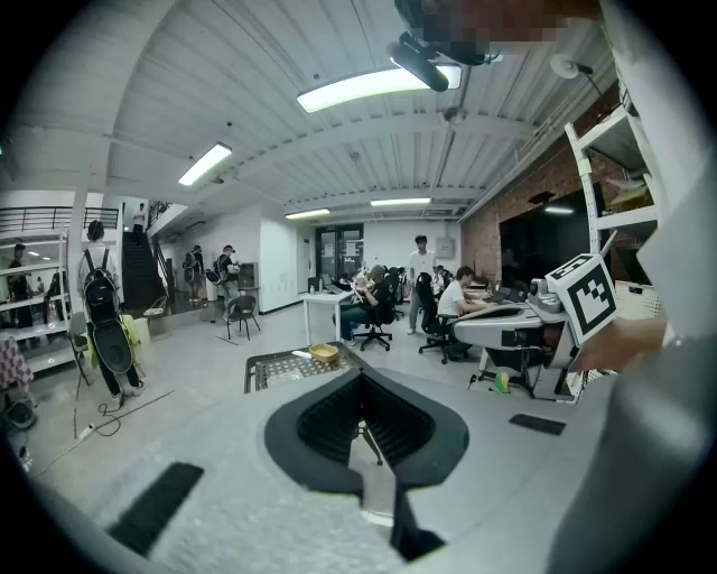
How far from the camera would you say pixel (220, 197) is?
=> approximately 3.01 metres
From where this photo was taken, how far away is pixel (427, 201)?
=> approximately 3.03 metres
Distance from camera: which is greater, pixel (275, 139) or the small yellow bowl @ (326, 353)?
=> pixel (275, 139)
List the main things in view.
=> People, backpacks, office chairs, desks, shelves, stairs, ceiling lights, a gripper
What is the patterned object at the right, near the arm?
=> It is a white block with black square marker patterns on its faces.
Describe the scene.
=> A wide fisheye view shows a bright, open workspace with a white ribbed ceiling and a brick wall on the right. Several people are standing or sitting at desks, and some wear backpacks. A dark gripper fills the lower foreground.
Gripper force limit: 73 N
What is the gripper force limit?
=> 73 N
